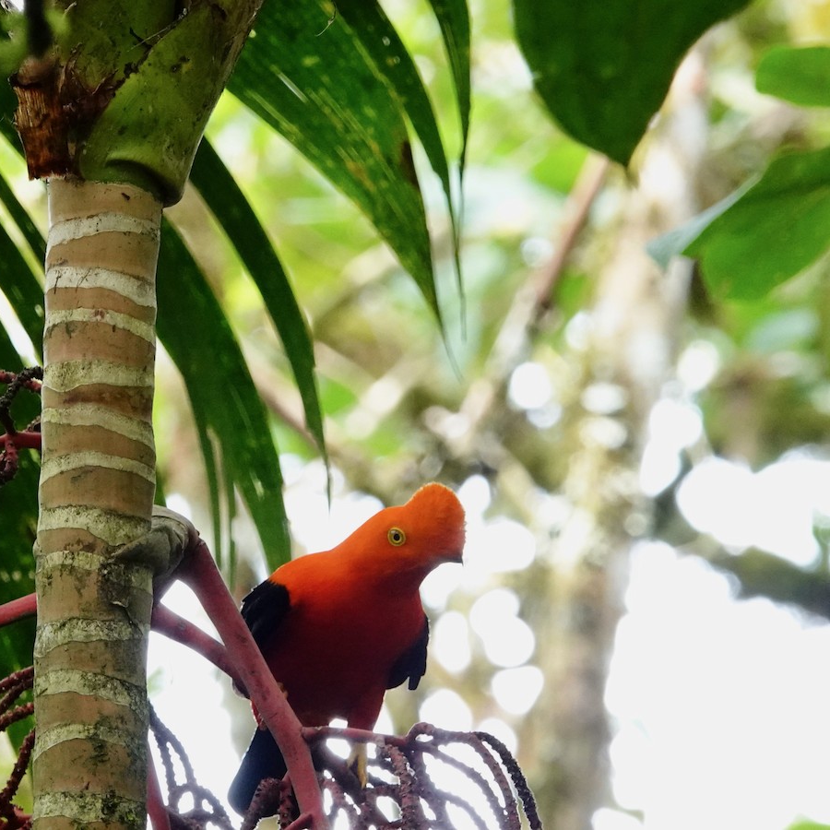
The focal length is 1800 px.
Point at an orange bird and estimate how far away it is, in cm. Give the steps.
Pixel: (349, 623)
Opposite edges: (231, 802), (443, 486)
Span in pixels = √((443 - 231)² + (802 - 486)²) = 381 px
Physical span ≈ 30.7 cm
Depth = focal length · physical span / span in pixels = 1800 · 30.7 / 381 = 145.0 cm
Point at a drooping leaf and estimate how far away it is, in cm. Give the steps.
Pixel: (220, 392)
Opposite edges: (164, 222), (283, 561)
Span in pixels = √((283 - 164)² + (561 - 222)²) = 359 px
Physical span ≈ 25.0 cm
Depth = focal length · physical span / span in pixels = 1800 · 25.0 / 359 = 125.3 cm
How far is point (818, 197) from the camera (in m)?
1.402
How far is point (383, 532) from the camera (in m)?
1.423
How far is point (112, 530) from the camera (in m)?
0.922
